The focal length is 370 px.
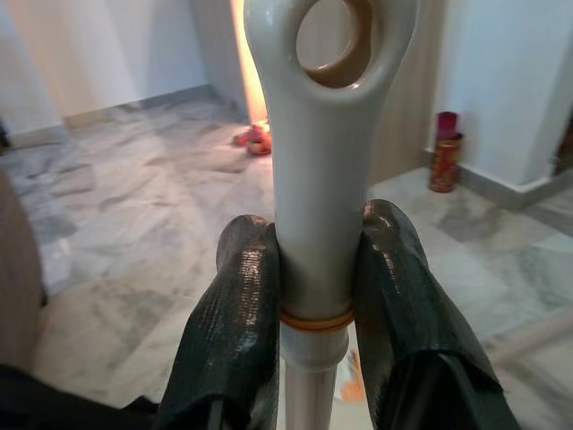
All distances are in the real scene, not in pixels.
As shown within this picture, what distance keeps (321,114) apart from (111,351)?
112.7 cm

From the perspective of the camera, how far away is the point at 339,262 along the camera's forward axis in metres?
0.082

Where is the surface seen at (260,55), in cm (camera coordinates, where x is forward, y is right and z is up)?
(6.1, -0.5, 2.7)

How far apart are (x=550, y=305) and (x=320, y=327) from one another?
1.164 metres

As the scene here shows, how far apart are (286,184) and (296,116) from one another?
1.5cm

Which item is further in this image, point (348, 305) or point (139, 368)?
point (139, 368)

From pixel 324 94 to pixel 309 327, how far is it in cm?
5.7

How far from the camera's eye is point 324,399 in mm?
127

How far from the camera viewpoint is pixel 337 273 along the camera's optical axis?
0.084m

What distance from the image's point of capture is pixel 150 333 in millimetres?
1037

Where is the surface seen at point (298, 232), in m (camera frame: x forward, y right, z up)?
(0.078, 0.002, -0.004)

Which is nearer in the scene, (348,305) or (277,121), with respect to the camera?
(277,121)

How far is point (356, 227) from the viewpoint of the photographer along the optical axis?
8.1 cm

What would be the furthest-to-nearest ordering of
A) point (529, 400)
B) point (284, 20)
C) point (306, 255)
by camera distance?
point (529, 400)
point (306, 255)
point (284, 20)

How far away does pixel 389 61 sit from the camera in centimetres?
6.3

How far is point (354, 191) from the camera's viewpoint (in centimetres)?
7.5

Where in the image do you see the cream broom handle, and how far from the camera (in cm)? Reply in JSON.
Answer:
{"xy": [314, 225], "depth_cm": 7.6}

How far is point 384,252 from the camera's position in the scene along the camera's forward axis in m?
0.078
